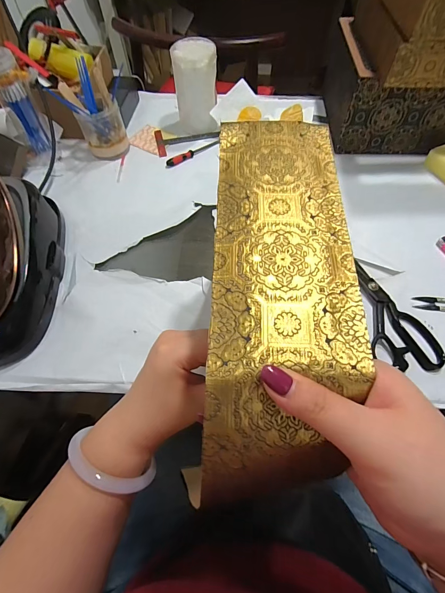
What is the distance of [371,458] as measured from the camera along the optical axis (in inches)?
5.88

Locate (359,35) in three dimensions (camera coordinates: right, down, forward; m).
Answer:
(0.252, -0.481, 0.587)

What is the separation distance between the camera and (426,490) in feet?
0.47

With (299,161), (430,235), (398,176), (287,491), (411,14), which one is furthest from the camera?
(398,176)

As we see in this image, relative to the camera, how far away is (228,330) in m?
0.19

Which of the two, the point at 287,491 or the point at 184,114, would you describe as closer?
the point at 287,491

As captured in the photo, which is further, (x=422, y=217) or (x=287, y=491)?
(x=422, y=217)

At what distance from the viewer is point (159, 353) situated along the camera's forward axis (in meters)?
0.26

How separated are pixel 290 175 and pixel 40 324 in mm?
401

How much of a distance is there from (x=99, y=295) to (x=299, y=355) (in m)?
0.37

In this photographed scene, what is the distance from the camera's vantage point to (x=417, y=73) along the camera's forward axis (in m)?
0.48

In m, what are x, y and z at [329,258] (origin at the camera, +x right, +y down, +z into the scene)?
(0.071, -0.025, 0.213)

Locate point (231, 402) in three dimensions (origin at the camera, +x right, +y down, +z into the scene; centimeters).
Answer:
(0.5, 5.8, 17.5)

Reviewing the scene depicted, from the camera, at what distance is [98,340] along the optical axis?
448 millimetres

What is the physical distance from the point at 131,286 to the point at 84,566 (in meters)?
0.32

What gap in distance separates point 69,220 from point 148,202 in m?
0.14

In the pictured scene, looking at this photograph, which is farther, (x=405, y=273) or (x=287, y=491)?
(x=405, y=273)

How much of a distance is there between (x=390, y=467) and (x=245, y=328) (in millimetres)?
98

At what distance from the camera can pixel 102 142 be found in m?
0.61

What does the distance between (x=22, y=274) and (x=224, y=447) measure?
0.40 m

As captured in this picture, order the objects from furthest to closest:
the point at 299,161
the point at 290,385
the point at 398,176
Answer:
1. the point at 398,176
2. the point at 299,161
3. the point at 290,385

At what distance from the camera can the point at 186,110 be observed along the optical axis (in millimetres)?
637

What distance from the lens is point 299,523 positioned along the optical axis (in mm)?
368
